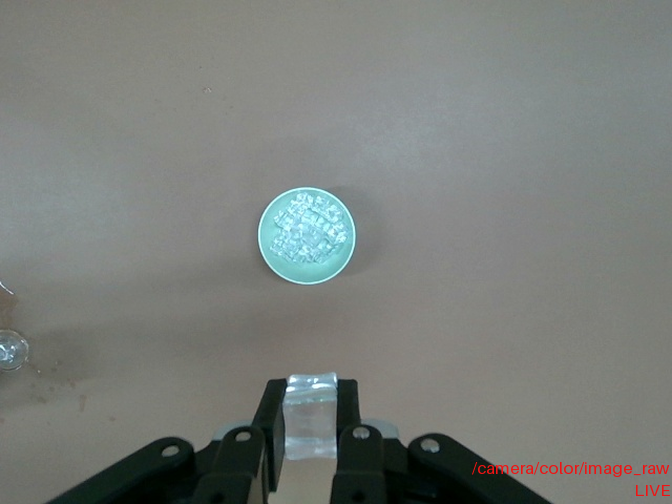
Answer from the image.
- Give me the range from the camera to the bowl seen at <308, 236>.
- 585 millimeters from the camera.
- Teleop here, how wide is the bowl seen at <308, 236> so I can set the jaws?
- Just about 137 millimeters.
